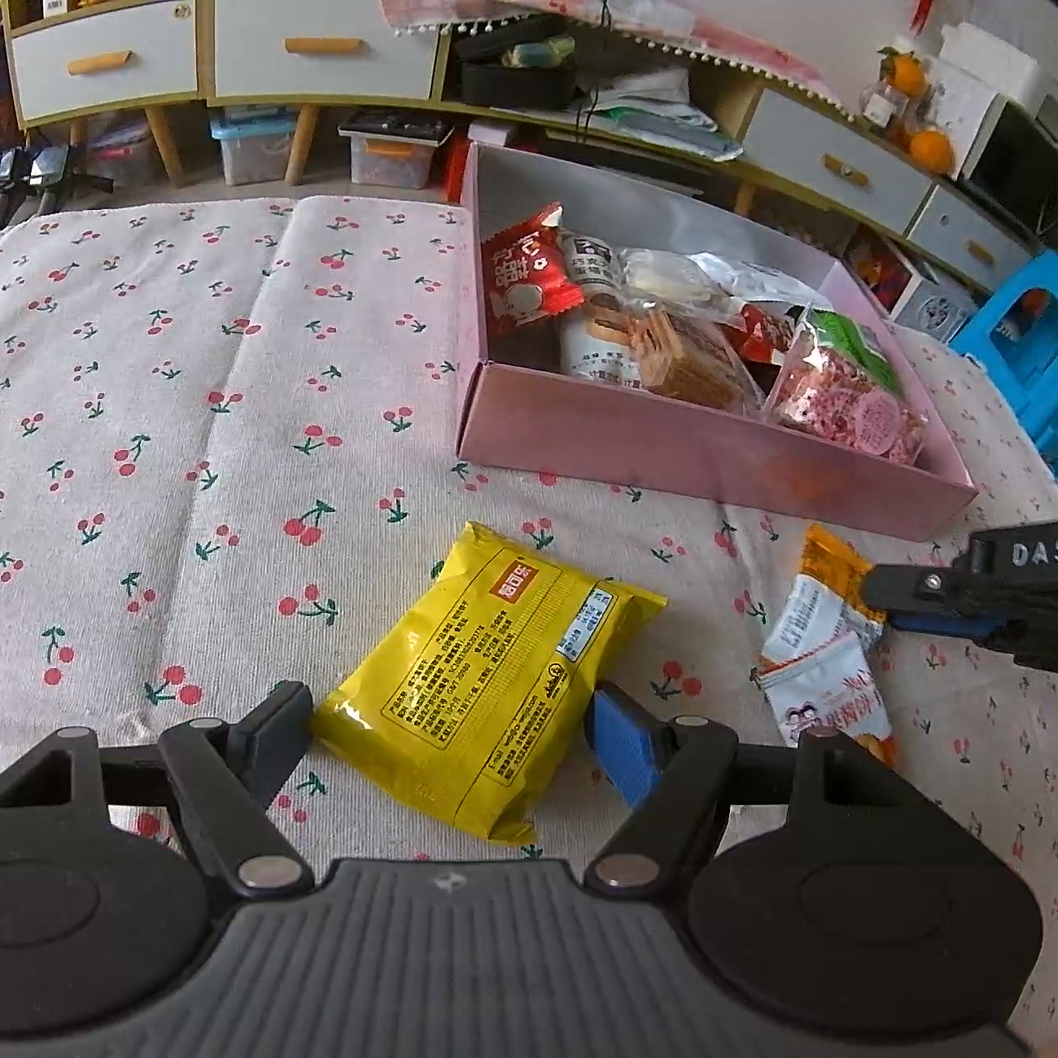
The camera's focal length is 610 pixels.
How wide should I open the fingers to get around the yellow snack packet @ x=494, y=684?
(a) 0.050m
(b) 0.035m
(a) 0.050m
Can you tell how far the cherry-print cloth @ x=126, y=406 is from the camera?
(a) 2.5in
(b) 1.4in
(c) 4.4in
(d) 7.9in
(d) 7.9in
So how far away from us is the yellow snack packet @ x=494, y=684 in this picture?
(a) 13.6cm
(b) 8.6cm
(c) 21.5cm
(a) 13.6cm
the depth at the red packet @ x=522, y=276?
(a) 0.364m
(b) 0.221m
(b) 0.221m
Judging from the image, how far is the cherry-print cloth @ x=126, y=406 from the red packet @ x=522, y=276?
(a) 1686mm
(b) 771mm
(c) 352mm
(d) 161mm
(d) 161mm
